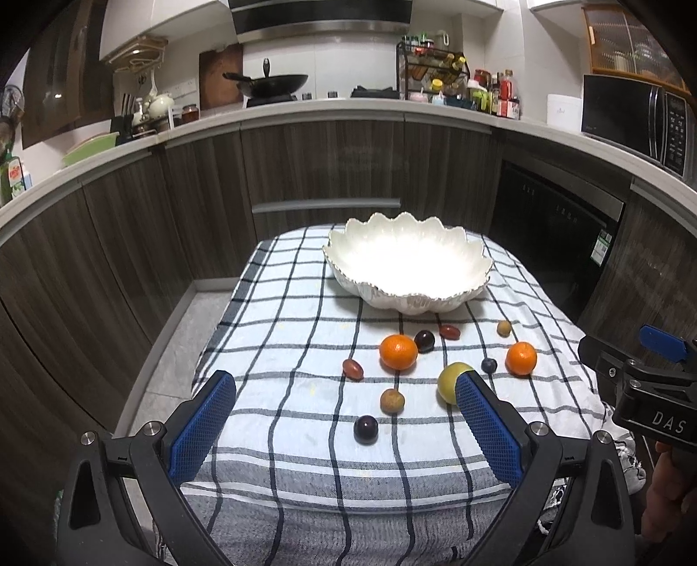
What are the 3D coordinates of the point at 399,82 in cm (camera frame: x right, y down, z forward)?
(27.8, -109.3, 102.0)

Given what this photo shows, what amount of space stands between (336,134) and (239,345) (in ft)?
2.596

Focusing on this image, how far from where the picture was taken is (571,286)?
54.2 centimetres

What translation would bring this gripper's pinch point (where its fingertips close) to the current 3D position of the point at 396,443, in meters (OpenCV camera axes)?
(0.051, 0.111, 0.105)

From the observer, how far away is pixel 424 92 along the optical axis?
889 mm

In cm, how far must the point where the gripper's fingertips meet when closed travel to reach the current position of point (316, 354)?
20.9

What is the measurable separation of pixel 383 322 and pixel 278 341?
15.1 cm

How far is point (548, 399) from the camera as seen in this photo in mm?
245

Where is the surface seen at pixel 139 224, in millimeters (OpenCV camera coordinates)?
(-740, -258, 730)

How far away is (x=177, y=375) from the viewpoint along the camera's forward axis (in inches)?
31.99

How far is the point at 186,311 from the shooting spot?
1091 mm

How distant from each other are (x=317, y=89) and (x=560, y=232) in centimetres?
129.4

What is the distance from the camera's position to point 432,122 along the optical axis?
77.0 centimetres

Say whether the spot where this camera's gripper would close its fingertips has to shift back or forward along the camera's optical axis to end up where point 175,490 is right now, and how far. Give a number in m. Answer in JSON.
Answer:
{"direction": "back", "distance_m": 0.088}

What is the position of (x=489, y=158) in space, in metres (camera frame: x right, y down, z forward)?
(0.567, -0.544, 0.839)

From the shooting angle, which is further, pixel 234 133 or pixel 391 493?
pixel 234 133

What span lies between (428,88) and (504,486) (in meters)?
1.423

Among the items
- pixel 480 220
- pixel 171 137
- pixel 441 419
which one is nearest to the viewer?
pixel 441 419

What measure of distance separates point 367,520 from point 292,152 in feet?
3.271

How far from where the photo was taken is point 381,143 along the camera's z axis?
2.719 ft

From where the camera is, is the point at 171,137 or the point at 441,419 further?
the point at 171,137

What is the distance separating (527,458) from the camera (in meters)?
0.054

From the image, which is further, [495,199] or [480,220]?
[480,220]

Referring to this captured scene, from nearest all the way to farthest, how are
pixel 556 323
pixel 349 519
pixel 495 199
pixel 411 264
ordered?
1. pixel 349 519
2. pixel 556 323
3. pixel 411 264
4. pixel 495 199

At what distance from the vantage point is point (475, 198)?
3.126 ft

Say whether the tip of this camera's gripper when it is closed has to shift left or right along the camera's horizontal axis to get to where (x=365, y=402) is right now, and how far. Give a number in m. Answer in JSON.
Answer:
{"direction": "right", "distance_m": 0.023}

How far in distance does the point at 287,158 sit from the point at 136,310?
0.768 meters
